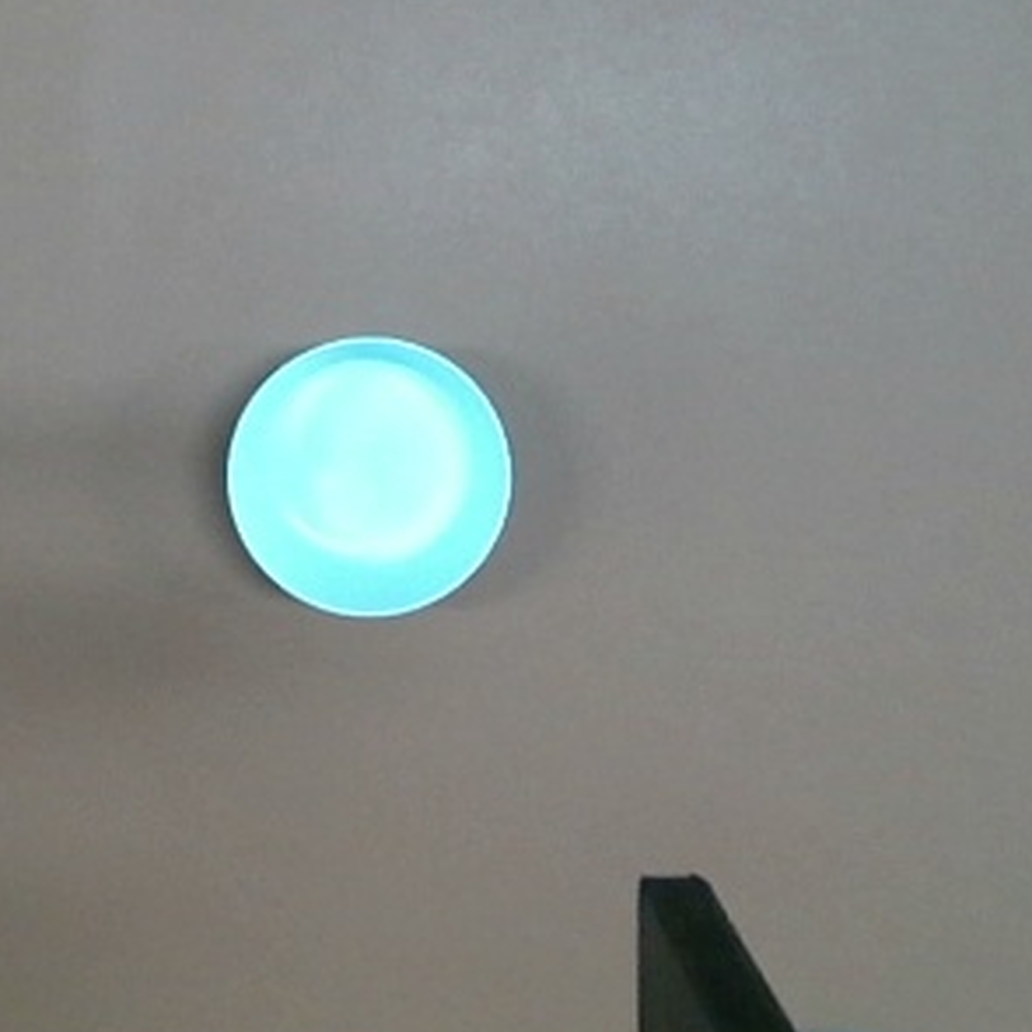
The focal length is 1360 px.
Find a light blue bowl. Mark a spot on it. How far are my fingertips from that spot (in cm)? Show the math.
Where the fingertips would meet: pixel (241, 904), depth ≈ 16.4 cm
Light blue bowl: pixel (365, 449), depth ≈ 60.8 cm
Forward = object depth - fingertip depth = 60.8 - 16.4 = 44.4 cm
Right of the fingertips ≈ 2.6 cm
Down from the fingertips ≈ -4.3 cm
Straight-line distance = √(forward² + right² + down²) = √(44.4² + 2.6² + (-4.3)²) = 44.7 cm
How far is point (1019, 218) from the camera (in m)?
0.603
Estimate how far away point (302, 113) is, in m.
0.602
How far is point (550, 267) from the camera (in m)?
0.609
